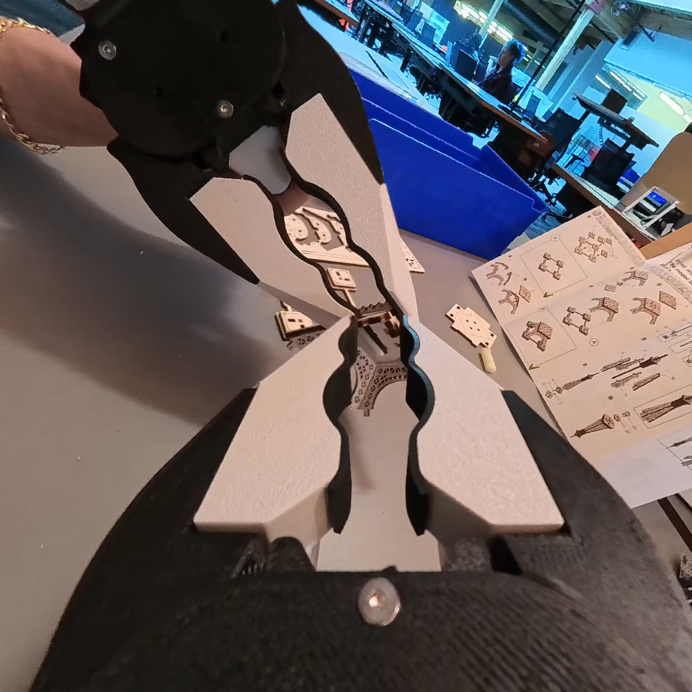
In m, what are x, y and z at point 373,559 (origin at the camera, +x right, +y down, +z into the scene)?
(0.015, 0.107, 0.177)

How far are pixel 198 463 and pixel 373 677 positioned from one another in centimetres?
5.0

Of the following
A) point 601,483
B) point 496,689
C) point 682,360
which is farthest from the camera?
point 682,360

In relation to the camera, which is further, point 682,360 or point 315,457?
point 682,360

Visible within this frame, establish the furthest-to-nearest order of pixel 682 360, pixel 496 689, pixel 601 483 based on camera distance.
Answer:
pixel 682 360
pixel 601 483
pixel 496 689

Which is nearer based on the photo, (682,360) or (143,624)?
(143,624)

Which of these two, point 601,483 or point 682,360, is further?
point 682,360

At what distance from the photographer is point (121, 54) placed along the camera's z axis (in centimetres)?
13.7

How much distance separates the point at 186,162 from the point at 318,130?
2.07 inches

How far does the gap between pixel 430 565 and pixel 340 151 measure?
0.20 metres

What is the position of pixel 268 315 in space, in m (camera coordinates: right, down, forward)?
(-0.053, -0.021, 0.264)

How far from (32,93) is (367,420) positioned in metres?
0.26

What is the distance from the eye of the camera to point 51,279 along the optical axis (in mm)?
216

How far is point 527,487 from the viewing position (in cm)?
6.6

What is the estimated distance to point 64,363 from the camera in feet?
0.61

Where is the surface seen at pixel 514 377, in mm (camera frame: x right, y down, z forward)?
(170, 32, 342)

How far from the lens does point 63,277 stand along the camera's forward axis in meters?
0.22

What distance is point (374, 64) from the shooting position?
1318mm

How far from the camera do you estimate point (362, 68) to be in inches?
44.03

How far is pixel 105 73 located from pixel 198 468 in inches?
5.82

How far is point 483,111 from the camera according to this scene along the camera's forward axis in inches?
116.19

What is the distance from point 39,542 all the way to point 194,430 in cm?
6.6

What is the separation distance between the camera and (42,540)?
141mm
